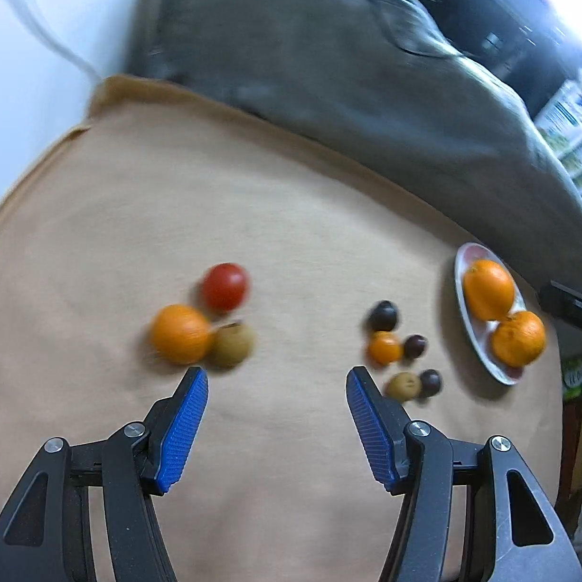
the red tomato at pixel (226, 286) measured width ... 36mm
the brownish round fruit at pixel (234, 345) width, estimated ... 27mm
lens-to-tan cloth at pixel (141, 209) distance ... 209mm
